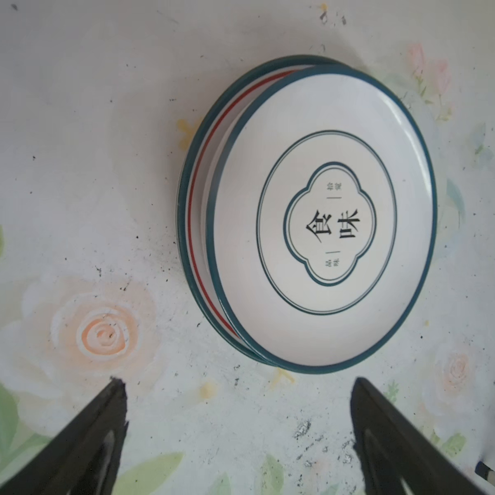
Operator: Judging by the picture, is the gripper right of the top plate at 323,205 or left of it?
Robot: left
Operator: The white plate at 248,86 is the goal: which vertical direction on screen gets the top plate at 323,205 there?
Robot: up
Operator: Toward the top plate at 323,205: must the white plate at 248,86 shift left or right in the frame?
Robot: right
